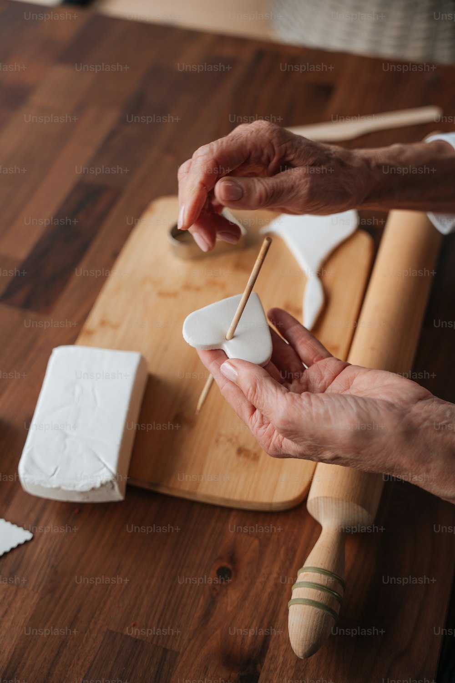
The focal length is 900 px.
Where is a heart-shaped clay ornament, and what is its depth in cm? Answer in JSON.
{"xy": [219, 323], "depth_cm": 62.3}
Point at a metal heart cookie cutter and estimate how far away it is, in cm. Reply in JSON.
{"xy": [192, 249], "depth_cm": 74.9}
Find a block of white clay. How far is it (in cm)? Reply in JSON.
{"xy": [84, 425], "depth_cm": 63.7}
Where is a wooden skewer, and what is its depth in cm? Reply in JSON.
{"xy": [238, 312], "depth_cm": 60.7}
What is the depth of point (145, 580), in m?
0.62
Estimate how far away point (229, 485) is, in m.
0.64
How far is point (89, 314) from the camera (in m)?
0.74
